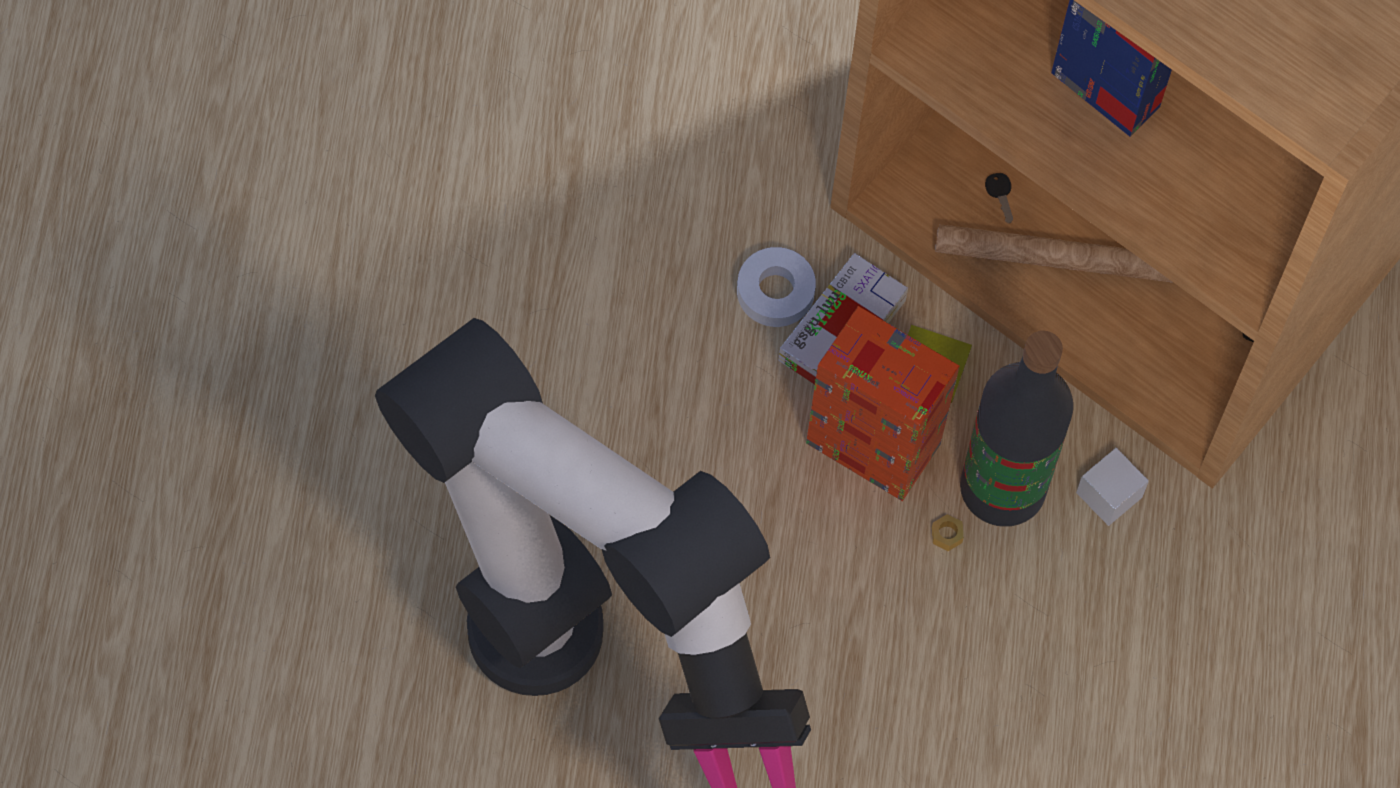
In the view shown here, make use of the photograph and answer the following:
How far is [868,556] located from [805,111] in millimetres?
434

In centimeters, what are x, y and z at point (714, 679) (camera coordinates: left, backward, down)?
(-1.1, -277.5, 22.0)

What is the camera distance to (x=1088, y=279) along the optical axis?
319.6 centimetres

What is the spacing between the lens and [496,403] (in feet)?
8.967

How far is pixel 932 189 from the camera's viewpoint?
3226mm

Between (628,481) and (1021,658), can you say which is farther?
(1021,658)

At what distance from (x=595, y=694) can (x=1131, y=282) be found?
0.608m

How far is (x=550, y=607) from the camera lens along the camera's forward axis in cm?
293.3

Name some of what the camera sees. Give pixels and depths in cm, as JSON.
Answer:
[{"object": "nut", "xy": [951, 524], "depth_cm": 311.2}, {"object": "cube", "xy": [1112, 486], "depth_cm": 309.4}]

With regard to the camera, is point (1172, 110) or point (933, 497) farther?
point (933, 497)

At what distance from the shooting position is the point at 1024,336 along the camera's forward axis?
317.2 centimetres

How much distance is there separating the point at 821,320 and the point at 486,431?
1.683ft

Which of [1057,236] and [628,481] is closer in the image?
[628,481]

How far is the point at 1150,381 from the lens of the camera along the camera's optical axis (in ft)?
10.365

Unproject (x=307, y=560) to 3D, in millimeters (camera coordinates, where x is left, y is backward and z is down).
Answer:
(337, -3090, 143)

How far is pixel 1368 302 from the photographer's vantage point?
3.214m

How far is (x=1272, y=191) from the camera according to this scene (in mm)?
2905

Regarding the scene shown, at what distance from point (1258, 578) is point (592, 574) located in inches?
23.38
